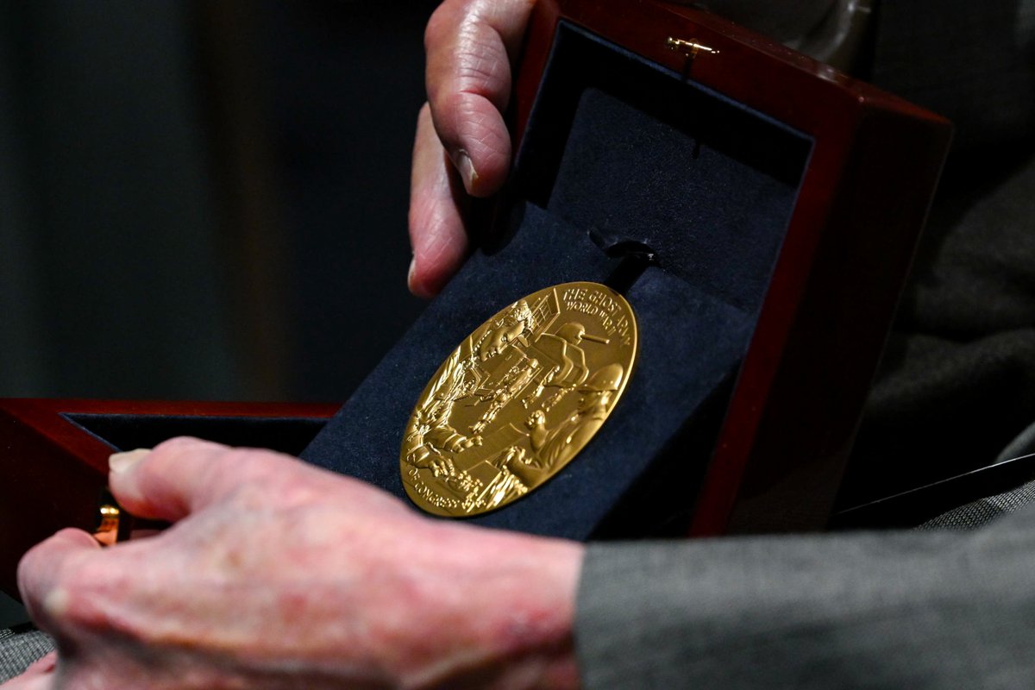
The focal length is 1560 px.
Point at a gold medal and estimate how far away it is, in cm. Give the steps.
Pixel: (517, 398)
Edges: (414, 502), (623, 297)
Apparent size = √((623 − 414)² + (502 − 297)²) = 293 px
True size ≈ 7.5 cm
Distance = focal length × true size / apparent size = 1560 × 7.5 / 293 = 39.9 cm
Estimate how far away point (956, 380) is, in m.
0.505
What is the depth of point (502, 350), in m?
0.417
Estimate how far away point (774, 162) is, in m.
0.372
